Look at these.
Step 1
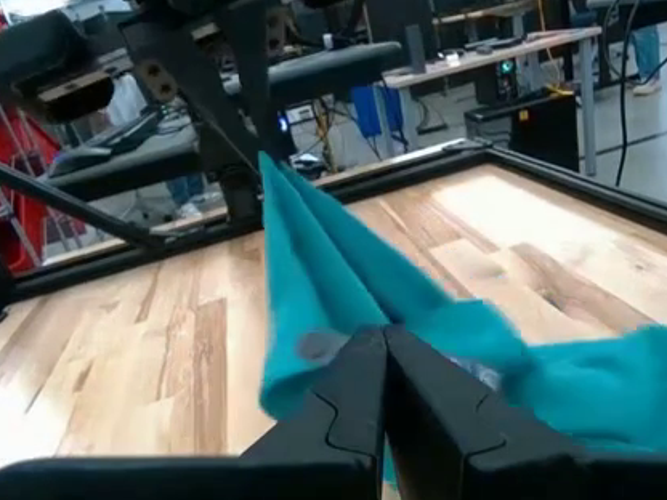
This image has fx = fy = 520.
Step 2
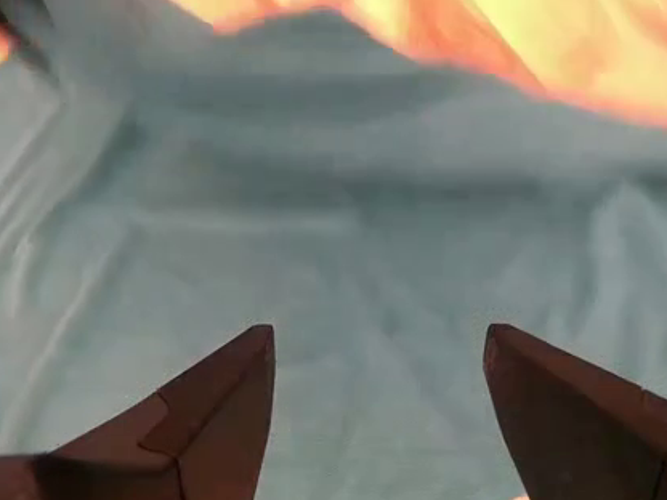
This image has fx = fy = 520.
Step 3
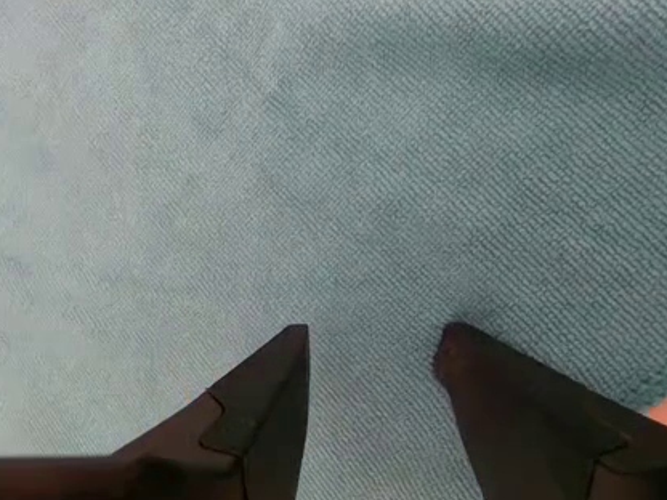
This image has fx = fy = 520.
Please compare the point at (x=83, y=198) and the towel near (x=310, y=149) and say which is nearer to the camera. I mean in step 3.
The towel near (x=310, y=149)

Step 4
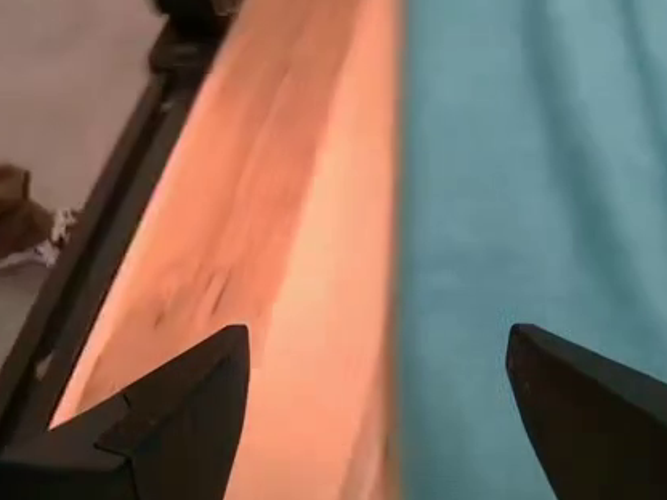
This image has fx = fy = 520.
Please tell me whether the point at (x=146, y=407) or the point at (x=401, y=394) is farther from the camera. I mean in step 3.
The point at (x=146, y=407)

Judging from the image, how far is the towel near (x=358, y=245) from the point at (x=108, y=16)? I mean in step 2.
24.3 cm

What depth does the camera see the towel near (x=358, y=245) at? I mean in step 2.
28.1 cm

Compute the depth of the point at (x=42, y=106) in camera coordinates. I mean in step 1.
25.5 cm

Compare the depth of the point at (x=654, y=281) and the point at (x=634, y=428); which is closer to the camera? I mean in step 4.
The point at (x=634, y=428)

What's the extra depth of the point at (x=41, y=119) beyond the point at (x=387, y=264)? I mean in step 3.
2.9 cm

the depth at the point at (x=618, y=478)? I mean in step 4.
7.1 cm

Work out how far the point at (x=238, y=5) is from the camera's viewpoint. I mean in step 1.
25.3 cm

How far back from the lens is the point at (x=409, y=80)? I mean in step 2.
29.4 cm

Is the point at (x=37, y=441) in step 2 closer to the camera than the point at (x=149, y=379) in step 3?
No

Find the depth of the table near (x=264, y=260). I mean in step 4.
16.9 cm

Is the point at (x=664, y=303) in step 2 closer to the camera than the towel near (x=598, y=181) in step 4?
No

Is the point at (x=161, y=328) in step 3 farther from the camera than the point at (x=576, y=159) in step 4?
No

